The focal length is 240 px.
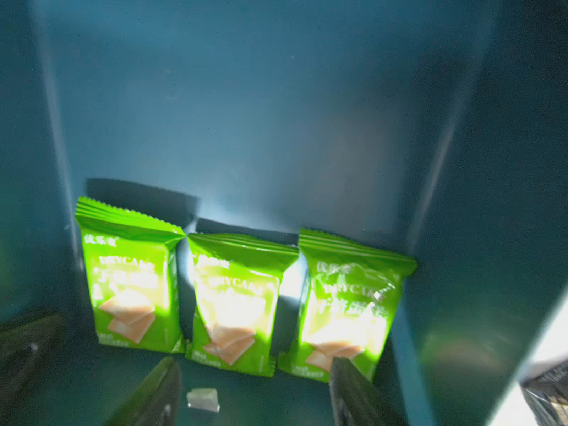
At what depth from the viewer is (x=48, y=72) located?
9.4 centimetres

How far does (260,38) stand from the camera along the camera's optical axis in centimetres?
9.4

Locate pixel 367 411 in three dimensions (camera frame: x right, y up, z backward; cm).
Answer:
(2.2, -5.1, -6.7)

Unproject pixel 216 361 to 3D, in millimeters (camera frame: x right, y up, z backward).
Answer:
(-35, -70, -115)

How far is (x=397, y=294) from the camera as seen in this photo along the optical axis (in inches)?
4.22

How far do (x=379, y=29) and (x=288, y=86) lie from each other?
0.036 m

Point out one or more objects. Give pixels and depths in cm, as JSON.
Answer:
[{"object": "open teal drawer", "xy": [252, 110], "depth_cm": 10.1}]

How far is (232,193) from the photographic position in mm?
109

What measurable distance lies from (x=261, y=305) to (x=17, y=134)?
0.121 metres

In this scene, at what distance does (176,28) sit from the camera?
0.304ft

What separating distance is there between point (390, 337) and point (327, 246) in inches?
2.20

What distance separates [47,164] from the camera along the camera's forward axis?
9.8 centimetres

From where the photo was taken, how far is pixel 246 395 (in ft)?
0.366

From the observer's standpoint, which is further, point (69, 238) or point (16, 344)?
point (69, 238)

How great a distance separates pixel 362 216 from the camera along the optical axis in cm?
11.2

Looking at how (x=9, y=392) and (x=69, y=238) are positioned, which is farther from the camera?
(x=69, y=238)

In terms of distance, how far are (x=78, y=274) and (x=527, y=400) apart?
25.2cm
